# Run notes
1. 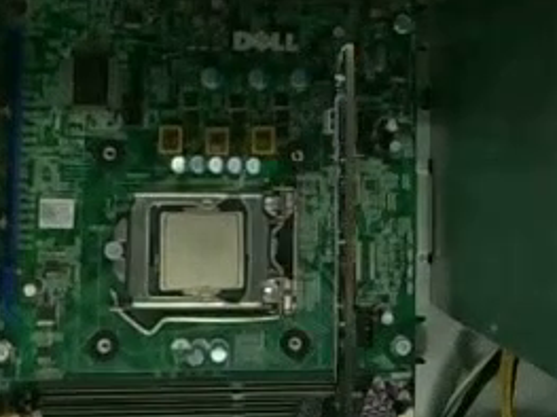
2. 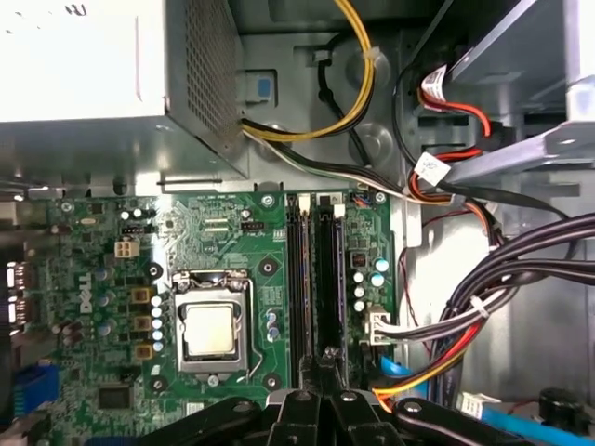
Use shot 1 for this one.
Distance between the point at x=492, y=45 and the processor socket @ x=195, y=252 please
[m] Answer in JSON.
{"value_m": 0.138}

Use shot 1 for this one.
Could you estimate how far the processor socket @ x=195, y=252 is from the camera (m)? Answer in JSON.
{"value_m": 0.335}

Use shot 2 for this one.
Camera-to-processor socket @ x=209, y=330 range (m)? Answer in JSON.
{"value_m": 0.237}

